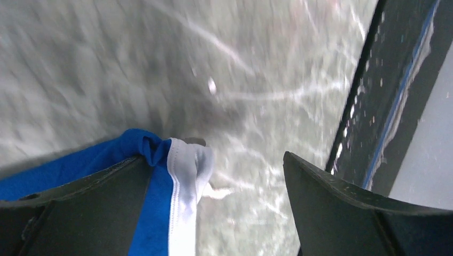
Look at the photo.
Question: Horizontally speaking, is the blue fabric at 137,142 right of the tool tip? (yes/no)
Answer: no

